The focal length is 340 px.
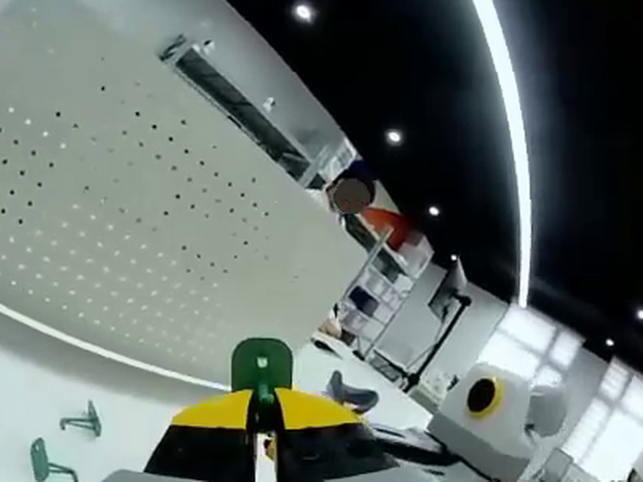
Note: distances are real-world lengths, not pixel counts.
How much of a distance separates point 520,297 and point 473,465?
18.208ft

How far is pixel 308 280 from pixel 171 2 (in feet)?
9.066

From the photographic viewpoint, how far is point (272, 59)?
2.909 meters

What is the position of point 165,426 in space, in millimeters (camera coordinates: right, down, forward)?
(-190, 245, 353)

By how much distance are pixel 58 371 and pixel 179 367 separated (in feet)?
0.726

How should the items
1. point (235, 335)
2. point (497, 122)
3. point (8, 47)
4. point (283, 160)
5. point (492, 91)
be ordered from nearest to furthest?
point (8, 47), point (235, 335), point (492, 91), point (497, 122), point (283, 160)

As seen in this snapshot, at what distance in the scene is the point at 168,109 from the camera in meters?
0.338

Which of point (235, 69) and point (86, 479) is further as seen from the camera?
point (235, 69)

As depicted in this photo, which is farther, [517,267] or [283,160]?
[517,267]

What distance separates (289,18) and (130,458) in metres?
3.331

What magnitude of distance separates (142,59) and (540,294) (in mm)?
5898

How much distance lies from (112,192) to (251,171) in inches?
7.30

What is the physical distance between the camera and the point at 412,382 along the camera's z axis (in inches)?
80.77

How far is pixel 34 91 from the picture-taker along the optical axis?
22.8cm

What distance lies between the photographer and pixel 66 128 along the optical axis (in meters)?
0.268

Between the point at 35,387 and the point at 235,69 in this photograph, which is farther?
the point at 235,69

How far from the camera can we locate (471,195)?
156.59 inches

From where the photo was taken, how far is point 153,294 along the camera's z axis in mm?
412

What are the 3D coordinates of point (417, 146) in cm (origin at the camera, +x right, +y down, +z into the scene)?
(114.8, -108.2, 373.0)

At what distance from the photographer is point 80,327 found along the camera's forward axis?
1.165 feet

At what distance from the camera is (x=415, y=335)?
497.9 centimetres

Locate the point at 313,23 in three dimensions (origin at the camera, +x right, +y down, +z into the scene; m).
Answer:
(0.013, -1.977, 2.627)

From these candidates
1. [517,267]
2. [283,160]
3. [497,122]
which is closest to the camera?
[497,122]
